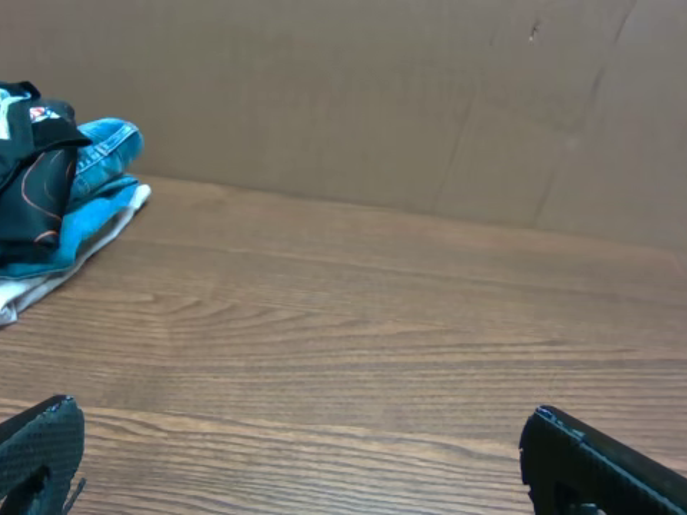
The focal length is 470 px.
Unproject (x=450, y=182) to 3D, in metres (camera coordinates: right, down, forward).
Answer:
(0.140, -0.100, 0.631)

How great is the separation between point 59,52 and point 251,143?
24.3cm

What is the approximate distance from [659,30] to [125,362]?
65.3cm

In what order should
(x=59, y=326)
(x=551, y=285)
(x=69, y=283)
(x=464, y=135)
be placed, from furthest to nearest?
(x=464, y=135)
(x=551, y=285)
(x=69, y=283)
(x=59, y=326)

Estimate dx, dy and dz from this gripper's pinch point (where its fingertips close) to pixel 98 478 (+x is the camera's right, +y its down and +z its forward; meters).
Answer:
(-0.124, 0.086, 0.144)

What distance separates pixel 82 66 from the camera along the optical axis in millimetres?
522

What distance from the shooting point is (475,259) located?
55.7 cm

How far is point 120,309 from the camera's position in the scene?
0.36 metres

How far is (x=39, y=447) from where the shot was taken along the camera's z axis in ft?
0.25

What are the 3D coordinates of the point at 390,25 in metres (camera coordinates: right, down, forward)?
(0.051, -0.260, 0.524)

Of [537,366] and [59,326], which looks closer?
[59,326]

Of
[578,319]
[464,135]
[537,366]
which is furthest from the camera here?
[464,135]

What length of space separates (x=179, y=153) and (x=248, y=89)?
0.405 feet

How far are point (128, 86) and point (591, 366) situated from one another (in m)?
0.57

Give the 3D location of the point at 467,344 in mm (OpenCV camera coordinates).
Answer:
(106, 75, 412)

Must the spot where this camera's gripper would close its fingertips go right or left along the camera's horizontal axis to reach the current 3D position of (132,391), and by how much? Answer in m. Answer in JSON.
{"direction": "left", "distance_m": 0.129}

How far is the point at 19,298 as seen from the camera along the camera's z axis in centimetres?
32.5

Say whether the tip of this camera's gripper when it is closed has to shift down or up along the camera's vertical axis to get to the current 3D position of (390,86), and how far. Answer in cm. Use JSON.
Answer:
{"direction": "up", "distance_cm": 23.8}

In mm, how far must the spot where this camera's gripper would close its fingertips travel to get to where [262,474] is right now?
196

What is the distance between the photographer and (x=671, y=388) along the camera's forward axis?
415 millimetres

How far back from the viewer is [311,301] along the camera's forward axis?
420mm

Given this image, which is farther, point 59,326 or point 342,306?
point 342,306

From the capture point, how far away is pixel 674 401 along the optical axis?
0.40 m

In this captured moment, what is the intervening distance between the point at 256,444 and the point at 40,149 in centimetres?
28.4

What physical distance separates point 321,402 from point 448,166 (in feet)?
1.32

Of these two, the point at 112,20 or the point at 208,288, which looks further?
the point at 112,20

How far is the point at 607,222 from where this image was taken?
68.2 centimetres
